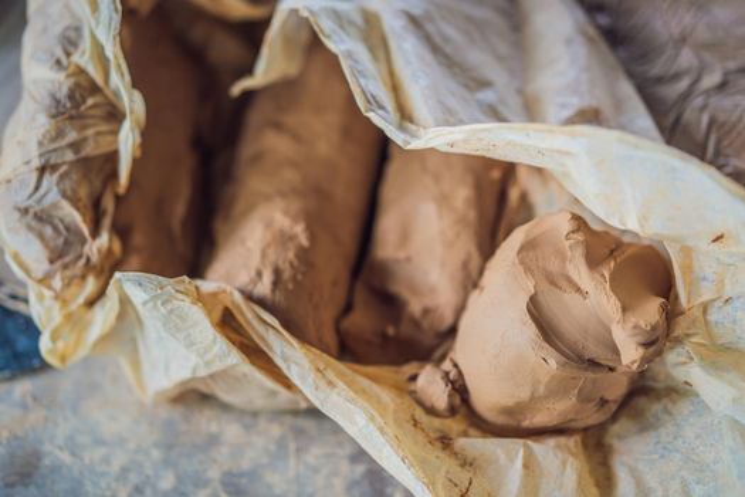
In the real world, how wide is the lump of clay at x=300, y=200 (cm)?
9.3

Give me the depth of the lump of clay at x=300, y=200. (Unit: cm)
81.5

